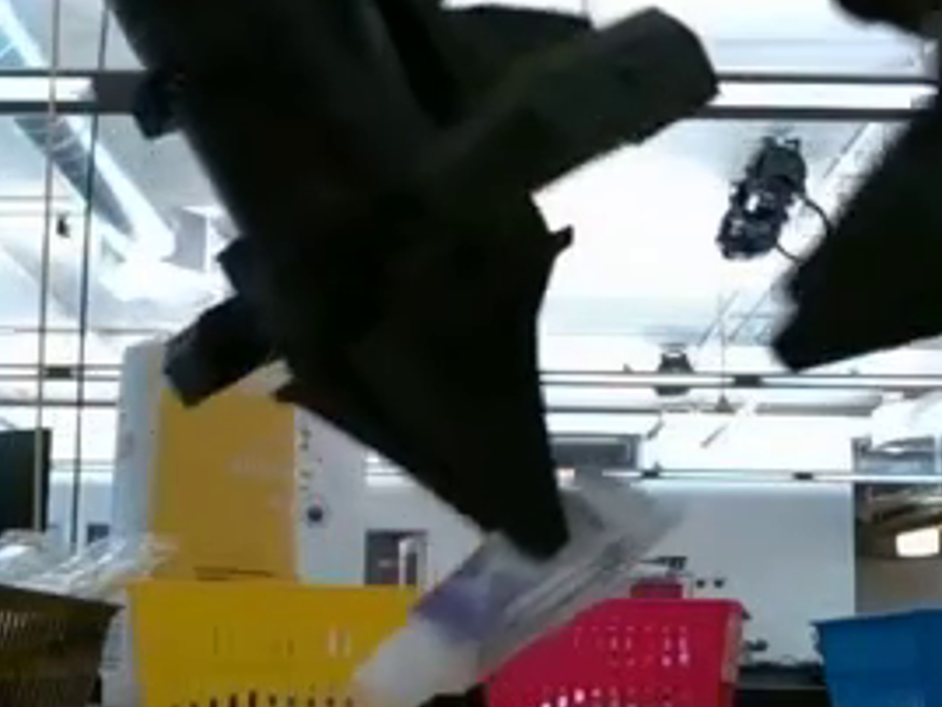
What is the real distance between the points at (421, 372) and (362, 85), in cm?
6.4
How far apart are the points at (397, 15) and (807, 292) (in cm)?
11.7
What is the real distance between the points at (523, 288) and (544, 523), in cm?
5.8
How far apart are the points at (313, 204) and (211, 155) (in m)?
0.035
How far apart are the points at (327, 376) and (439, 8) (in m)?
0.090
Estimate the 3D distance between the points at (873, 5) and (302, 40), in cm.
17.5
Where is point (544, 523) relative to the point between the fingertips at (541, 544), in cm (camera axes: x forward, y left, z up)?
-0.7, 0.0, 0.5
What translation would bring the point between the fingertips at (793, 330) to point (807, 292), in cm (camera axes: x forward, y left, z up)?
-1.9, 0.3, 0.6
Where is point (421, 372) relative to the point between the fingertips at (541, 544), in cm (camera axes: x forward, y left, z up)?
-3.9, 3.0, 3.9
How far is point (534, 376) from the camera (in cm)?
27.8
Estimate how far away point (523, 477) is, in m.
0.280
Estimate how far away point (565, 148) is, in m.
0.191
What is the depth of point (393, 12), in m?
0.272
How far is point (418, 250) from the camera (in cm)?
25.6
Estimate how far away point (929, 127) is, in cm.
25.5
